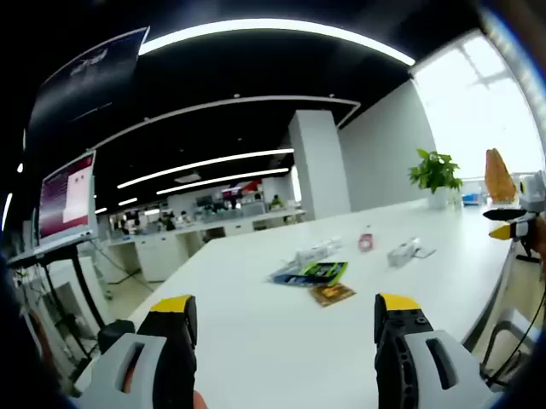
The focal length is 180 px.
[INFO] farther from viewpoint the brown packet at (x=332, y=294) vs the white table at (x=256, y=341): the brown packet
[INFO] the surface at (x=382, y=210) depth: 1.186 metres
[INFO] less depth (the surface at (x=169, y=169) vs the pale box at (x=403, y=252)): the pale box at (x=403, y=252)
